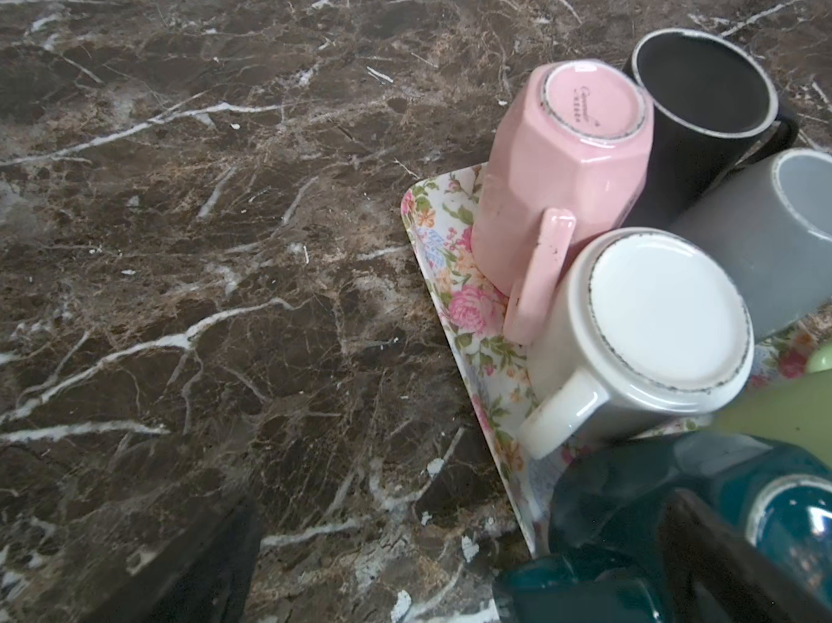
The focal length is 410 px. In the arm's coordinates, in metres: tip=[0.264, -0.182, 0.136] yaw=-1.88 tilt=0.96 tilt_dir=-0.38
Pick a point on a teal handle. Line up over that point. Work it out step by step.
Teal handle: pixel (572, 598)
Where the gripper would land: (424, 520)
Offset right in the image ≈ 0.047 m
Offset up in the image ≈ -0.022 m
Image right, in the arm's axes = (cos(yaw), sin(yaw)) = (cos(-1.88), sin(-1.88)) = (-0.304, -0.953)
Image up, in the arm's axes = (-sin(yaw), cos(yaw)) = (0.953, -0.304)
Move = offset right × image right + offset up × image up = 0.047 × (-0.304, -0.953) + (-0.022) × (0.953, -0.304) = (-0.035, -0.038) m
Goal = tip + move = (0.264, -0.182) + (-0.035, -0.038) = (0.229, -0.220) m
Distance to move = √((-0.035)² + (-0.038)²) = 0.052 m
Lined up to begin with (within 0.02 m)? 0.052 ≥ 0.02, so no
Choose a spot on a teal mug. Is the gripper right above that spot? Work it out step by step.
Teal mug: pixel (793, 538)
Where the gripper would land: (424, 520)
Offset right in the image ≈ 0.096 m
Offset up in the image ≈ -0.005 m
Image right, in the arm's axes = (cos(yaw), sin(yaw)) = (cos(-1.88), sin(-1.88)) = (-0.304, -0.953)
Image up, in the arm's axes = (-sin(yaw), cos(yaw)) = (0.953, -0.304)
Move = offset right × image right + offset up × image up = 0.096 × (-0.304, -0.953) + (-0.005) × (0.953, -0.304) = (-0.034, -0.090) m
Goal = tip + move = (0.264, -0.182) + (-0.034, -0.090) = (0.230, -0.272) m
Distance to move = √((-0.034)² + (-0.090)²) = 0.096 m
Lined up (within 0.02 m)? 0.096 ≥ 0.02, so no
